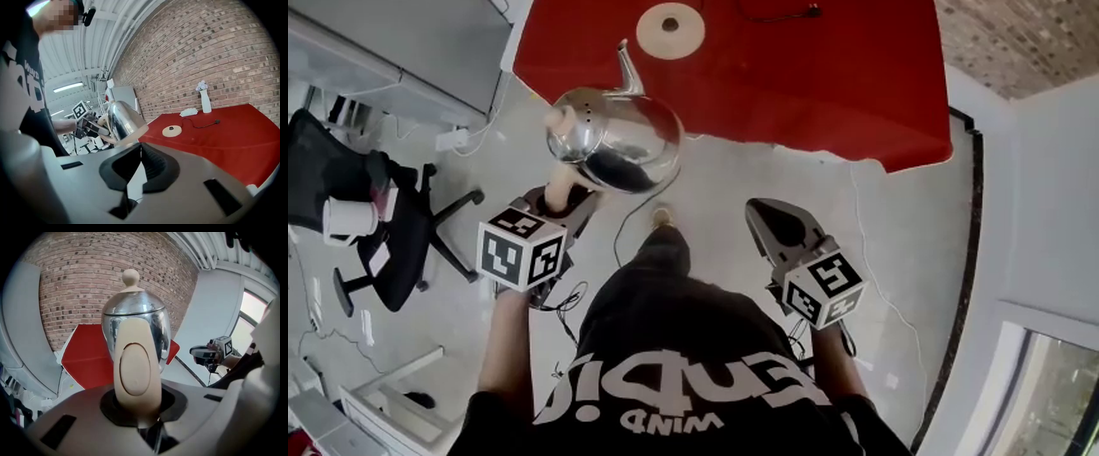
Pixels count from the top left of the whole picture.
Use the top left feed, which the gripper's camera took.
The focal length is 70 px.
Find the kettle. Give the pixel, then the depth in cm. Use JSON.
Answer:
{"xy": [124, 120], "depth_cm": 23.7}

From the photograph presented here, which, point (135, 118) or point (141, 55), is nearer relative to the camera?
point (135, 118)

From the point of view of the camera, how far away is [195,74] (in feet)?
1.847

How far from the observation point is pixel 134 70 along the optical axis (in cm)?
132.8

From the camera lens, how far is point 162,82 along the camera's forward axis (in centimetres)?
93.2

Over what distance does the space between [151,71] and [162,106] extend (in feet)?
2.052

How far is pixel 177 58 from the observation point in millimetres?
643

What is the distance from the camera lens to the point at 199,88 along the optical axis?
1.710 feet

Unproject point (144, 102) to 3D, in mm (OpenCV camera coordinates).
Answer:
(90, -173, 1399)

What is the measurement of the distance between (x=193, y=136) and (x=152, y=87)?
3.205 feet

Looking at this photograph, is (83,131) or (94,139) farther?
(94,139)

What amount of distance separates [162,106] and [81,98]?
17.206 feet

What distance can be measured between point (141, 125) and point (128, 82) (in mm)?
1626

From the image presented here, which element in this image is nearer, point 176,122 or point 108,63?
point 176,122

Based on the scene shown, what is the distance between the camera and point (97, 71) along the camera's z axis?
84.07 inches

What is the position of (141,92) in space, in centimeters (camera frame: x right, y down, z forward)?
(1.6, -38.3, 139.5)

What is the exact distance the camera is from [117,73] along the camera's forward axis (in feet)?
6.453

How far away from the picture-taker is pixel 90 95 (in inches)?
154.41
